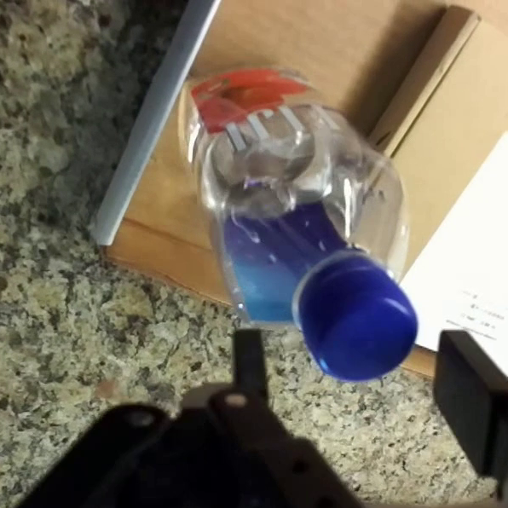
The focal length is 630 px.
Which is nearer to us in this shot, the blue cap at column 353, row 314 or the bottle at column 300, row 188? blue cap
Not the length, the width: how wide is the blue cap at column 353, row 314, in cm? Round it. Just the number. 3
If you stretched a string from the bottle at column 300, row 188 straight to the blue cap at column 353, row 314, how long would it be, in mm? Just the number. 62
